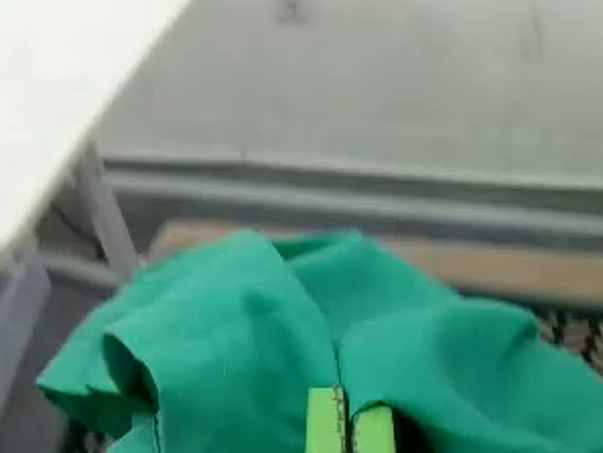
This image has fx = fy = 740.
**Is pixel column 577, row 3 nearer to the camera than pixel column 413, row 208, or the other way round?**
Pixel column 577, row 3

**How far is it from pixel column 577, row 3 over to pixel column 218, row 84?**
2.8 feet

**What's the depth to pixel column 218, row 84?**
5.8 feet

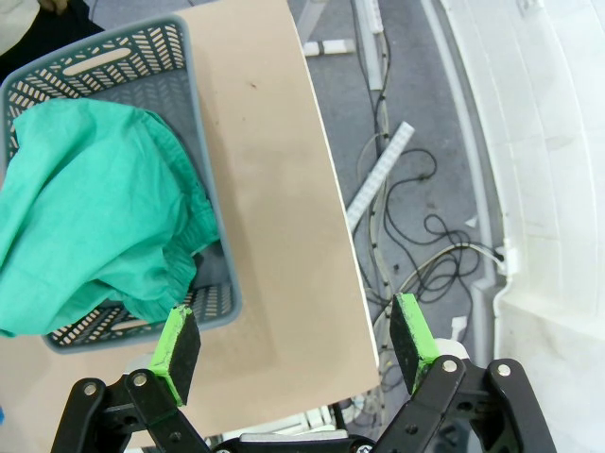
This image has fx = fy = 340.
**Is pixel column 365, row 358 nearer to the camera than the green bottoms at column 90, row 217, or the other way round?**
The green bottoms at column 90, row 217

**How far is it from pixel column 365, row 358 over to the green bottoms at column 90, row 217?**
1.3 feet

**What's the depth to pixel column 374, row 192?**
4.5 feet

